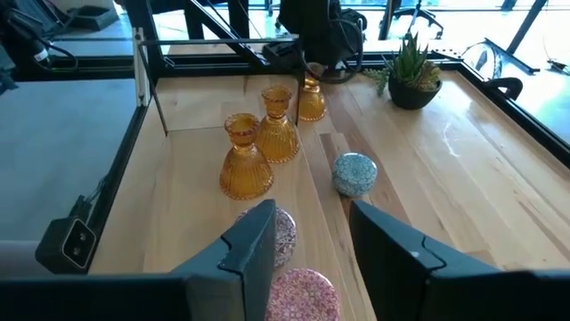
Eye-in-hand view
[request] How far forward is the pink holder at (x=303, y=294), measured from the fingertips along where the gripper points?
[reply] Along the gripper's pointing direction, the pink holder at (x=303, y=294) lies ahead of the fingertips by 8.8 cm.
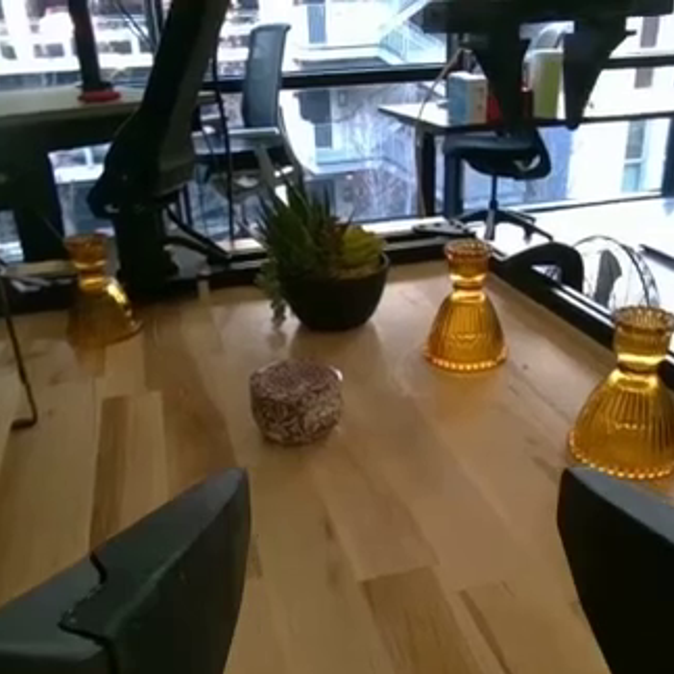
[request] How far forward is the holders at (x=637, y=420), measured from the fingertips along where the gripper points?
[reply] Along the gripper's pointing direction, the holders at (x=637, y=420) lies ahead of the fingertips by 27.4 cm.
